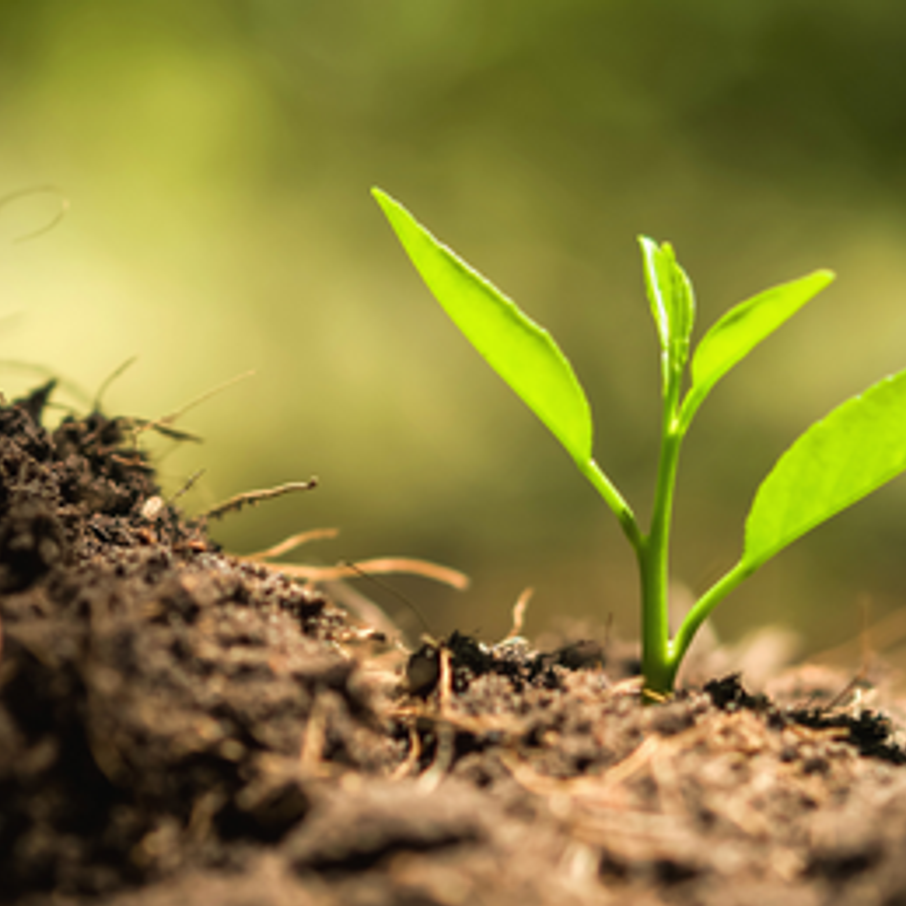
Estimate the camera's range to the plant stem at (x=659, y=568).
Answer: 0.099m
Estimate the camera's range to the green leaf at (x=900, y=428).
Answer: 0.091m
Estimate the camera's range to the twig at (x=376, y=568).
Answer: 0.114m
